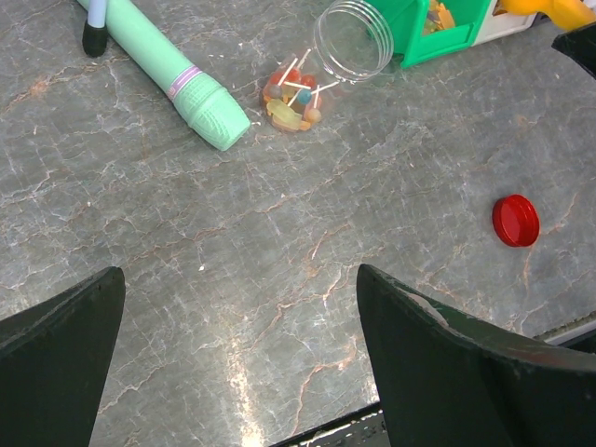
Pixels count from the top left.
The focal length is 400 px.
<question>Gripper needs to go left or right to reach the jar?</question>
<answer>Right, no doubt.</answer>
<question>Estimate depth: the jar.</question>
<answer>It's roughly 300 millimetres from the lens.</answer>
